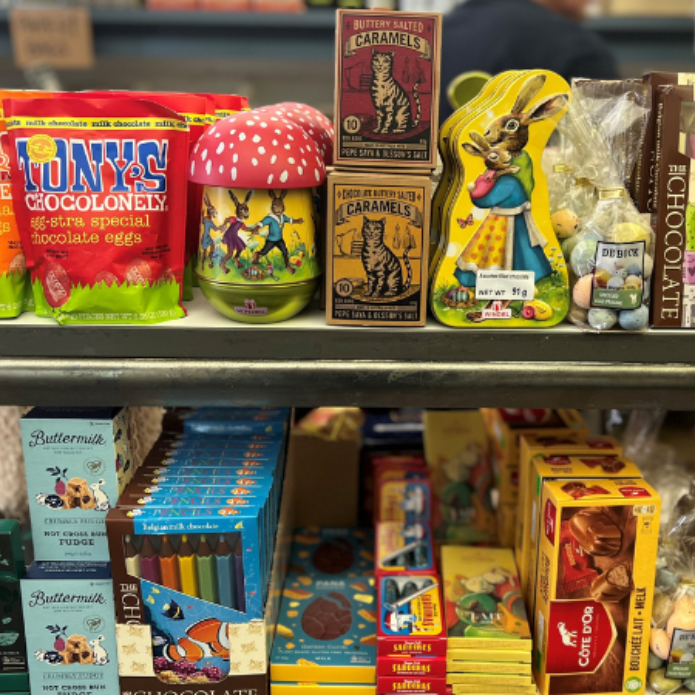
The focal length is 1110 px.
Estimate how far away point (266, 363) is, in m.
0.827
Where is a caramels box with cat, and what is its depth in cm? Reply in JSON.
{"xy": [386, 90], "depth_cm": 79.0}
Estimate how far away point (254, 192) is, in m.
0.792
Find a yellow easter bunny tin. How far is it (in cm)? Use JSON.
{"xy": [504, 216], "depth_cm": 82.5}
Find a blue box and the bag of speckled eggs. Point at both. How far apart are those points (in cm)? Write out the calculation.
Blue box: pixel (74, 478), depth ≈ 85.7 cm
Bag of speckled eggs: pixel (606, 207), depth ≈ 82.5 cm
Offset in the image plane ≈ 45.5 cm
Depth offset = 85.7 − 82.5 = 3.2 cm
Straight-line distance = √(offset in the image plane² + depth offset²) = √(45.5² + 3.2²) = 45.6 cm
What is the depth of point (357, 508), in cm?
109.6
